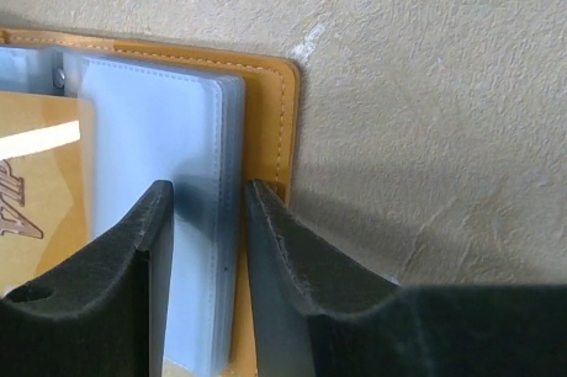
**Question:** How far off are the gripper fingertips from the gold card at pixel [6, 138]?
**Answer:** 7 cm.

